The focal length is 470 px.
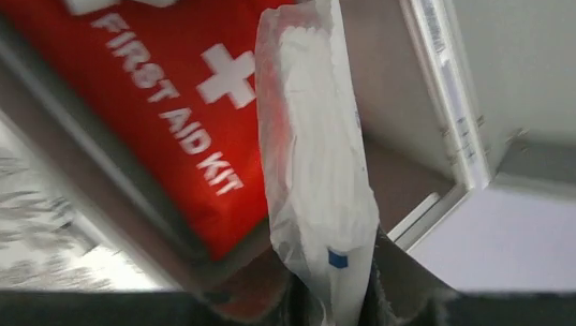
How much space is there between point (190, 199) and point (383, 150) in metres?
0.128

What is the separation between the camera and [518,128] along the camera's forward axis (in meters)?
0.257

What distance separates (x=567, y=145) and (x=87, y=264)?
0.950ft

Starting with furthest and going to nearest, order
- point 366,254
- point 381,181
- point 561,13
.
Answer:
point 381,181
point 561,13
point 366,254

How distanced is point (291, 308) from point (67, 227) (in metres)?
0.242

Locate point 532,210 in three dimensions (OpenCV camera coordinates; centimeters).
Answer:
(17.3, 3.4, 31.2)

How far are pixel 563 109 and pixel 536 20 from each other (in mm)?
56

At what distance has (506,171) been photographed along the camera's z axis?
26.0 centimetres

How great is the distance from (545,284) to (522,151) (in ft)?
0.307

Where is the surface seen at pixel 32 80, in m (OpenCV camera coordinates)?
(-0.124, -0.040, 0.239)

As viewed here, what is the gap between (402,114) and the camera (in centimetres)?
26.0

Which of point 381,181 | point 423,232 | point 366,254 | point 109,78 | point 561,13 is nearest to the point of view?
point 366,254

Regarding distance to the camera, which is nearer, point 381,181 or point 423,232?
point 423,232

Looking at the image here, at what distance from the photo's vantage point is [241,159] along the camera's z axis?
0.901 ft

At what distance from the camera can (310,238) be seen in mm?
92

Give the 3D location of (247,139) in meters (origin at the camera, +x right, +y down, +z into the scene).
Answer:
(-0.023, -0.013, 0.274)

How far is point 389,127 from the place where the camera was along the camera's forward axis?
28.3 centimetres

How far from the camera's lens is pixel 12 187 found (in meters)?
0.260

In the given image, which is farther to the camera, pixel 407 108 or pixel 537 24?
pixel 407 108

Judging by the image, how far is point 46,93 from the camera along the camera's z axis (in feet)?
0.800

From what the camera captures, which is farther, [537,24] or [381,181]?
[381,181]

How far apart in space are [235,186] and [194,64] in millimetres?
73

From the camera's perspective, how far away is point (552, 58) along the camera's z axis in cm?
20.9
